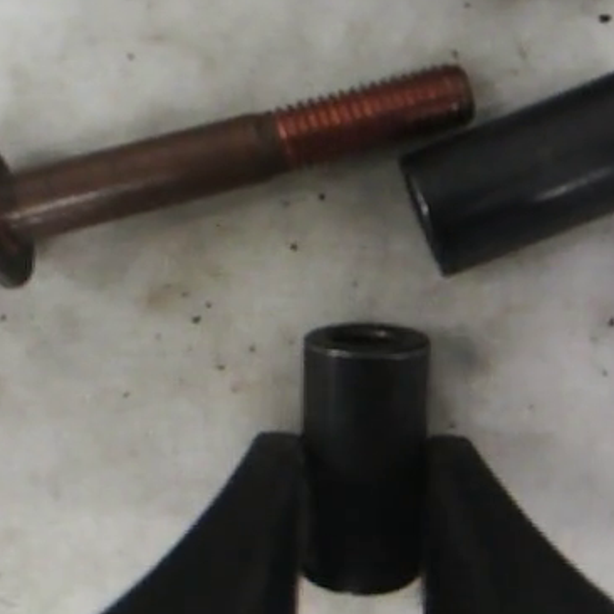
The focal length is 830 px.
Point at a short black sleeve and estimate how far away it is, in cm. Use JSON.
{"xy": [366, 374], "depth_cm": 10.4}
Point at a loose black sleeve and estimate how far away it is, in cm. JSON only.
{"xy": [547, 170], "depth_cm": 10.5}
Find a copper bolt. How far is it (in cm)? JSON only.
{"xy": [187, 173], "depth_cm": 11.0}
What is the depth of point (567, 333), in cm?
12.5
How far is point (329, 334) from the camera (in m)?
0.114
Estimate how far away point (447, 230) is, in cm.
10.5
